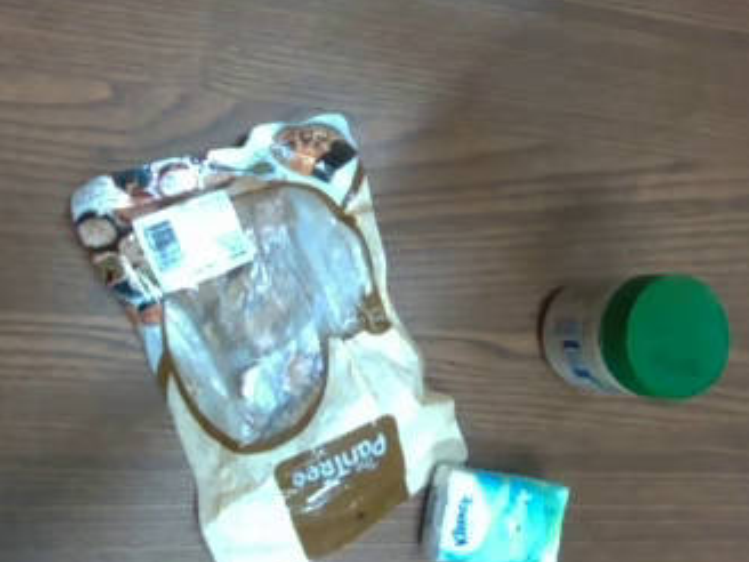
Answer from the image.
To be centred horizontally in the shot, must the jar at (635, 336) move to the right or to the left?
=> left
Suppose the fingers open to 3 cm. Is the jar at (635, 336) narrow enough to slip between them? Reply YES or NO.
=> NO
